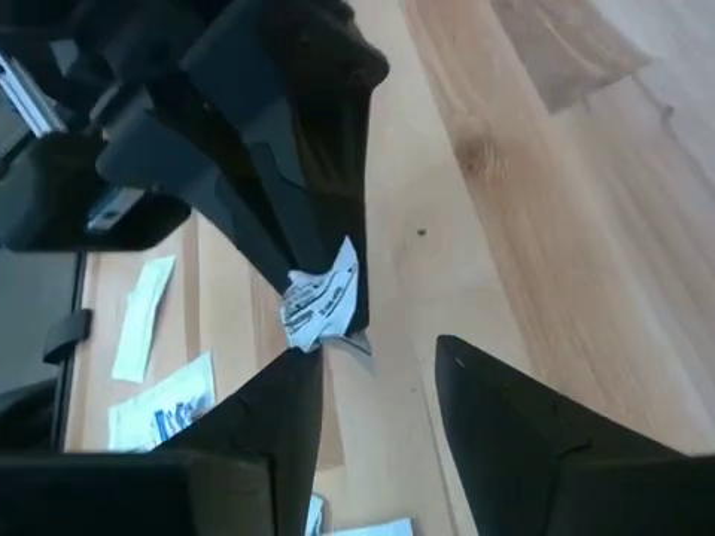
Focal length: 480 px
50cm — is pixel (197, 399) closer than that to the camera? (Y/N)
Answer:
Y
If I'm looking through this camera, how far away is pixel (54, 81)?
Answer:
44.4cm
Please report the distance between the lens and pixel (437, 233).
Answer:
22.0cm
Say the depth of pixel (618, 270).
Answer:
17.4cm
